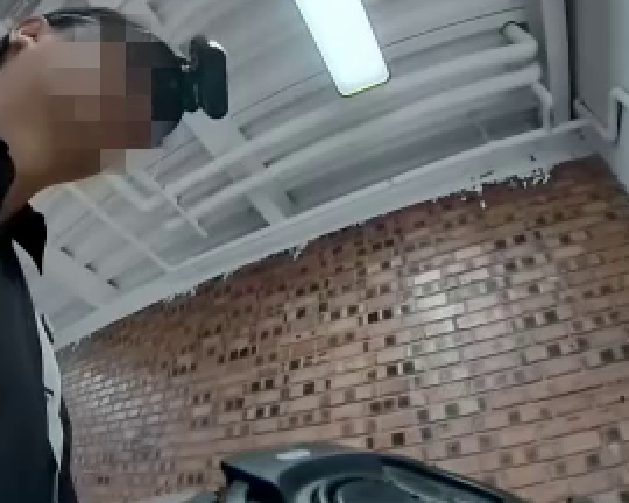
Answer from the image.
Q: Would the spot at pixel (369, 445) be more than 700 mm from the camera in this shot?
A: yes
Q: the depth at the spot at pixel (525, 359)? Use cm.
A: 91.0 cm
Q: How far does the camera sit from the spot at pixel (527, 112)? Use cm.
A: 165.7 cm
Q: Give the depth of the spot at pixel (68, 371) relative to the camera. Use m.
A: 2.480 m
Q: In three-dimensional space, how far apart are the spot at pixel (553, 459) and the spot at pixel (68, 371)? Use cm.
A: 316.8 cm
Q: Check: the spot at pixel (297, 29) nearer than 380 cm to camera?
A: yes
